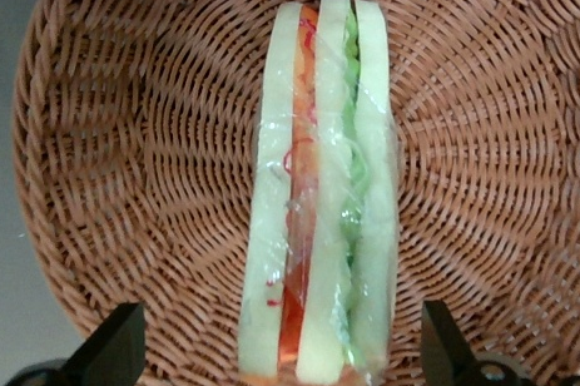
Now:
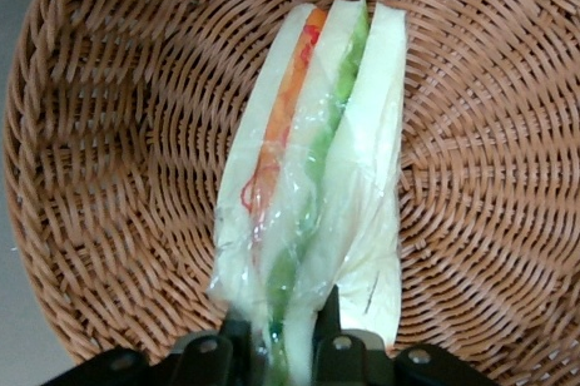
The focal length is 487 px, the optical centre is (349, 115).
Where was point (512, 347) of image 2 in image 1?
[482, 315]
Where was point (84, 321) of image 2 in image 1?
[87, 294]
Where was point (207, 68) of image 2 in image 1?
[196, 62]
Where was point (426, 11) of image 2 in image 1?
[392, 6]
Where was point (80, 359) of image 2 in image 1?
[84, 329]
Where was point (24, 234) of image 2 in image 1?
[31, 216]
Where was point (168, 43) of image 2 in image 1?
[160, 40]
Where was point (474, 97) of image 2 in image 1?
[437, 83]
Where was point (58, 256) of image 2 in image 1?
[63, 235]
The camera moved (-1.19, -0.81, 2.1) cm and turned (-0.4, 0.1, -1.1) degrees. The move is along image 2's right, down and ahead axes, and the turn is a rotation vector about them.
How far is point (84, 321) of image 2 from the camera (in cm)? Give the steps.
Same point in image 1: (87, 294)
Lens distortion: small
Corrected for the turn = (87, 294) rotated by (0.4, -0.1, 1.1) degrees = (83, 285)
Parallax in y = 285 - 321 = -36 px
Pixels from centre = 285 - 115 = 170 px
Depth = (focal length * move down - pixels from centre * move ahead) / parallax = (487 * (-0.81) - 170 * 2.1) / (-36) = (-394.47 - 357) / (-36) = -751.47 / (-36) = 20.9 cm
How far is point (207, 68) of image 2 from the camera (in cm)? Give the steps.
Same point in image 1: (196, 62)
Lens distortion: small
Corrected for the turn = (196, 62) rotated by (0.4, -0.1, 1.1) degrees = (196, 56)
Parallax in y = 56 - 68 = -12 px
Pixels from centre = 56 - 115 = -59 px
Depth = (focal length * move down - pixels from centre * move ahead) / parallax = (487 * (-0.81) - (-59) * 2.1) / (-12) = (-394.47 - (-123.9)) / (-12) = -270.57 / (-12) = 22.5 cm
